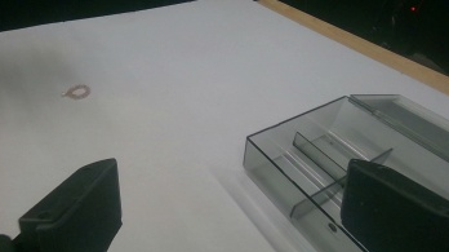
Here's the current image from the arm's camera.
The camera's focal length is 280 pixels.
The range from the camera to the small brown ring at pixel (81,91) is 0.347 m.
